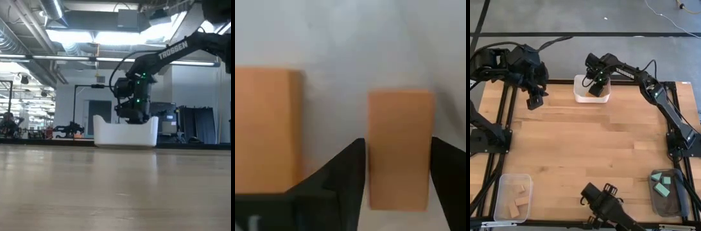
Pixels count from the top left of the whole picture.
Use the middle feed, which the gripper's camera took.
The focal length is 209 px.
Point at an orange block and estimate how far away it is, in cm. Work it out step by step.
Position in the image: (399, 147)
Edge pixels: (398, 210), (401, 89)
Apparent size = sqrt((401 - 398)^2 + (210 - 89)^2) = 121 px
Real size: about 6.2 cm
Depth = focal length * real size / apparent size = 209 * 6.2 / 121 = 10.7 cm
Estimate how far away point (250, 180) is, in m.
0.108
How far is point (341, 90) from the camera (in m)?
0.119
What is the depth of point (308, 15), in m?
0.109
